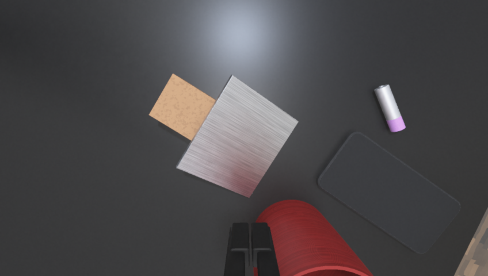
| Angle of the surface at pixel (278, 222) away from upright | 1° |
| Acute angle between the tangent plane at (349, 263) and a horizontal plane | 90° |
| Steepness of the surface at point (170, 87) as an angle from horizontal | 0° |
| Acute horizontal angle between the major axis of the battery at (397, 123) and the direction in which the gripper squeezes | 65° |
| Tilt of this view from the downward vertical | 7° |
